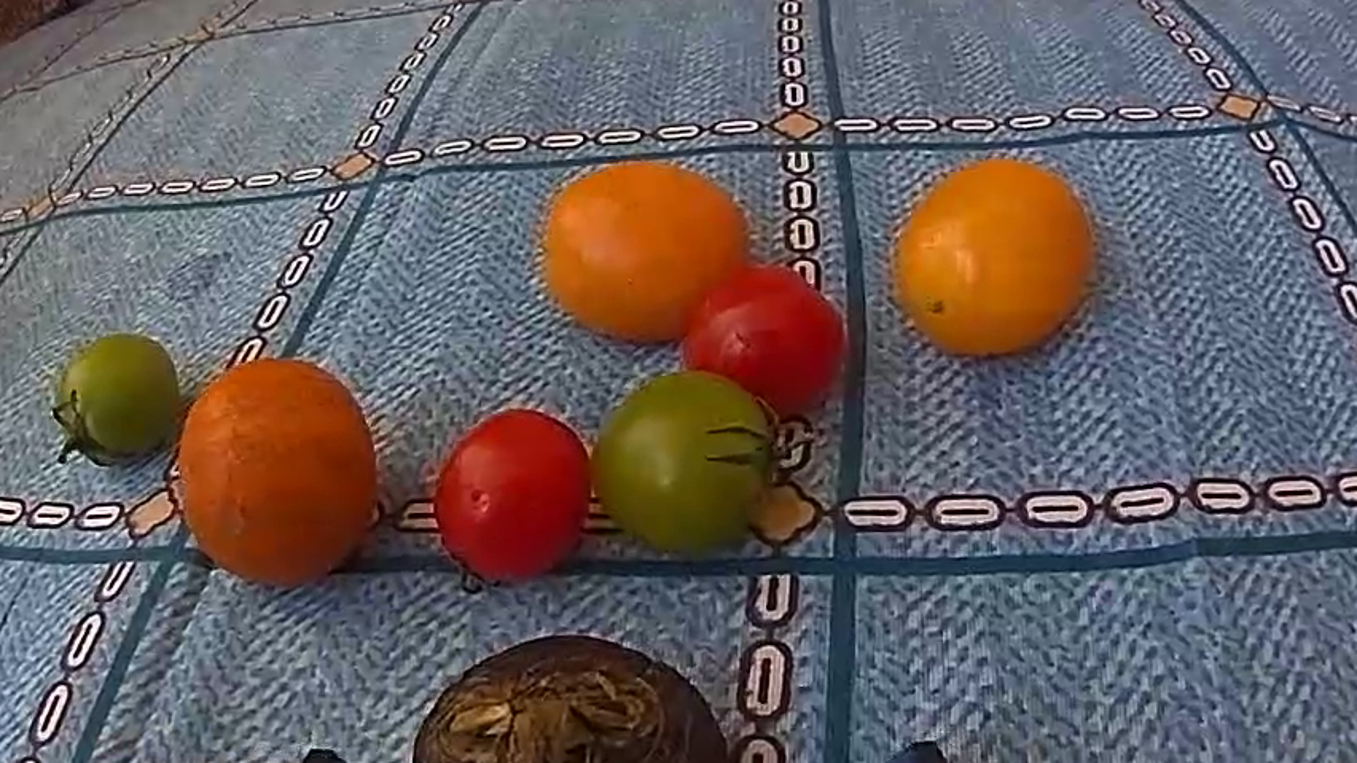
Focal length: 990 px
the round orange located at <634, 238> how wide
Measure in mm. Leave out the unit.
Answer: 41
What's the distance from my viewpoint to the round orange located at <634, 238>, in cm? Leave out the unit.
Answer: 18.3
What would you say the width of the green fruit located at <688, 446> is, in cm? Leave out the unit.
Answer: 2.7
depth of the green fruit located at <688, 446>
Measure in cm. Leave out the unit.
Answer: 14.9
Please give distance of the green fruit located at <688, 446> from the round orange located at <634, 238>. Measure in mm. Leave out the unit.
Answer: 55
